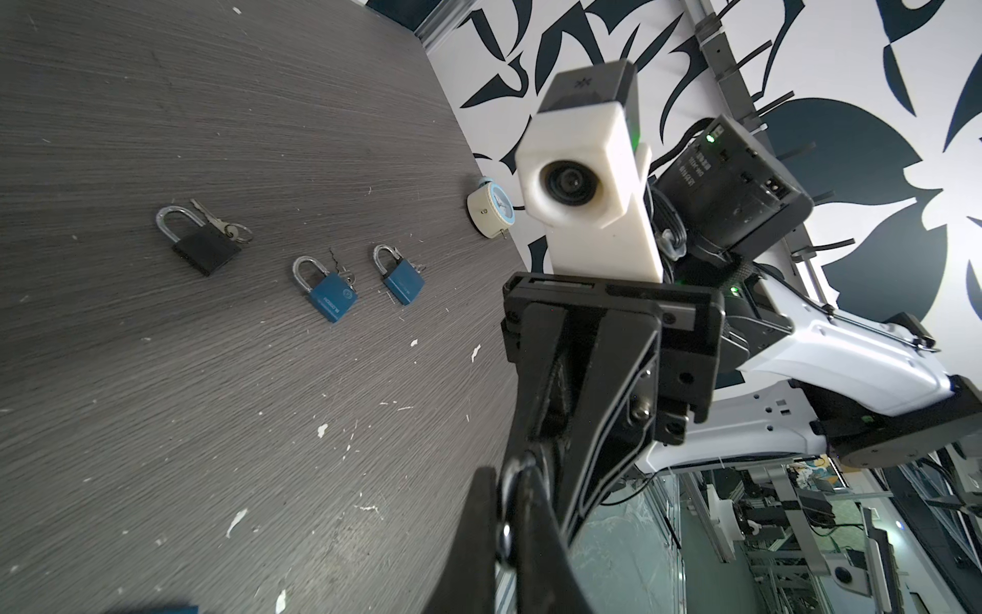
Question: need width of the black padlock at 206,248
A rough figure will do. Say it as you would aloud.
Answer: Twenty-nine millimetres.

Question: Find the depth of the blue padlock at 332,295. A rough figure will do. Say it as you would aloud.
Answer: Three hundred twenty-nine millimetres.

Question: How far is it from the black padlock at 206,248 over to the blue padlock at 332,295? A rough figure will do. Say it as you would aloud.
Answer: Ninety-nine millimetres.

